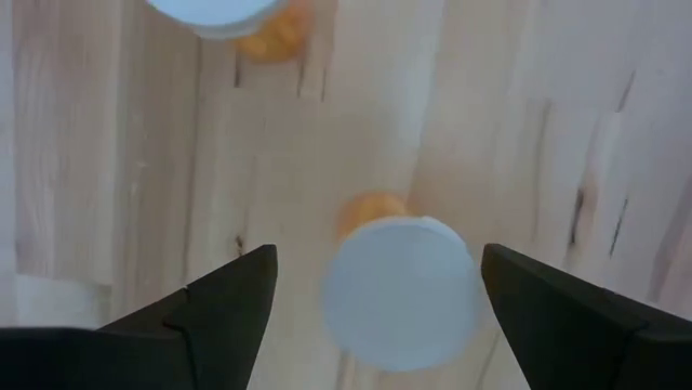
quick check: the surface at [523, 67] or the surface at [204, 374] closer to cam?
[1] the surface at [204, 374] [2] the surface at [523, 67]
[1] the surface at [204, 374]
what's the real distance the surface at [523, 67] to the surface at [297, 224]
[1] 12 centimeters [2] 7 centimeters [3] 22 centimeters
[1] 12 centimeters
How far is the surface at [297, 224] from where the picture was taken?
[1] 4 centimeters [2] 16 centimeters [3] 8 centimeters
[2] 16 centimeters
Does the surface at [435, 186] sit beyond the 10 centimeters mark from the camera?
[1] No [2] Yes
[2] Yes
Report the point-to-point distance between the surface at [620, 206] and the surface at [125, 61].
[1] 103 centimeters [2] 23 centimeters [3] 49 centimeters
[2] 23 centimeters
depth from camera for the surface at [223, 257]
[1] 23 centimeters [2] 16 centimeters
[2] 16 centimeters
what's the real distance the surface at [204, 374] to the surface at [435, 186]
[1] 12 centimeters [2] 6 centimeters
[1] 12 centimeters
